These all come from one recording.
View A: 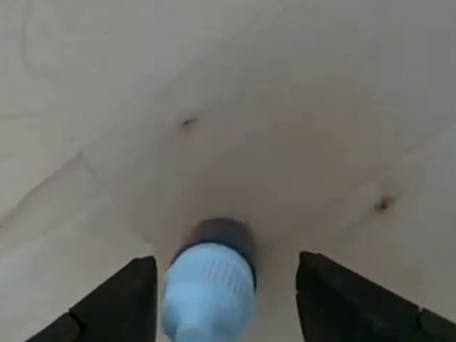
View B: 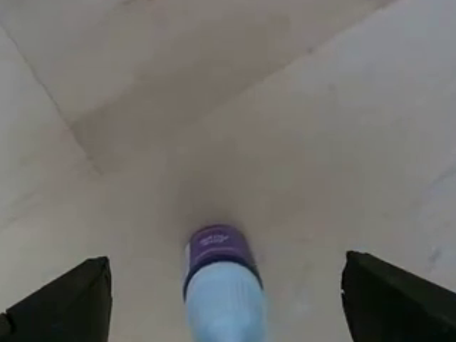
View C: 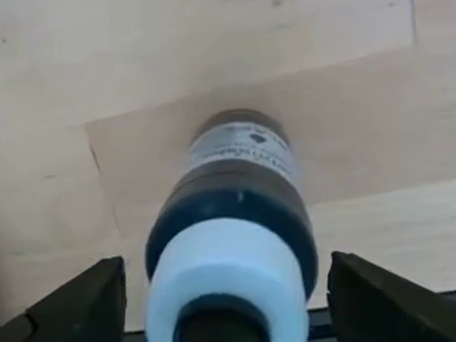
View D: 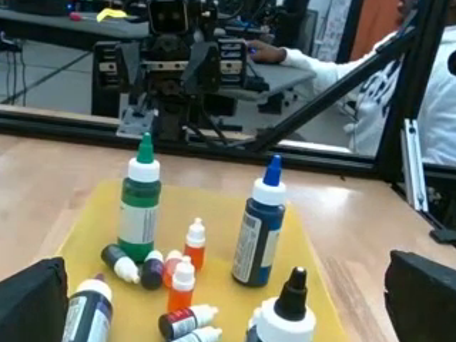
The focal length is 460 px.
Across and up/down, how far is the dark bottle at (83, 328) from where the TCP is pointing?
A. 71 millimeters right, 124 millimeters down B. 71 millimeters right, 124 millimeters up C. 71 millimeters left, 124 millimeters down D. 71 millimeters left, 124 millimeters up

C. 71 millimeters left, 124 millimeters down

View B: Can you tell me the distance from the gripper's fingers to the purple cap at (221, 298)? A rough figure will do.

16 millimeters

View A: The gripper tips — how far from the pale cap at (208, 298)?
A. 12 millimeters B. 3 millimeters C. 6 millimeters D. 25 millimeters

D. 25 millimeters

